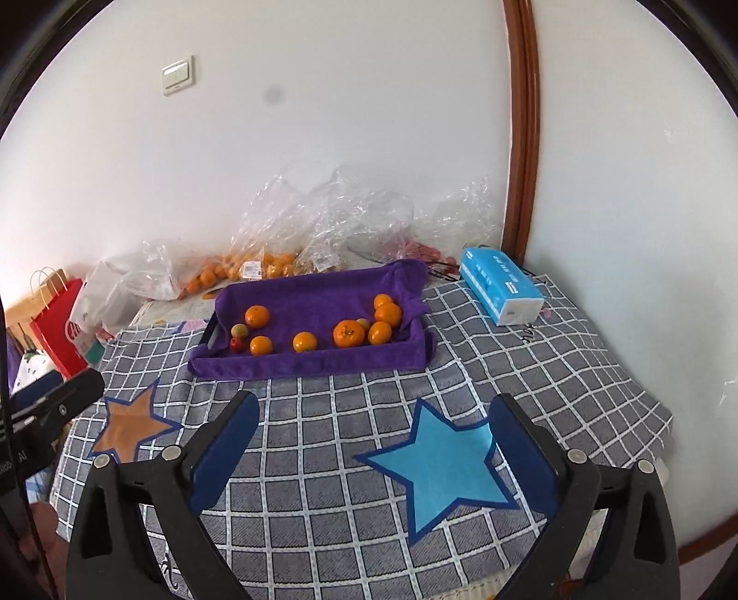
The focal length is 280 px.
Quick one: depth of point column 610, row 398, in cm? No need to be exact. Roughly 28 cm from the viewpoint.
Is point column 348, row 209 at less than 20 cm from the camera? no
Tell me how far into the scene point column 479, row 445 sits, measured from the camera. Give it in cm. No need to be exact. Looks like 27 cm.
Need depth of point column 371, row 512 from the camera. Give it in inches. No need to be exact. Roughly 9 in.
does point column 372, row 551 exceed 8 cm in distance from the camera yes
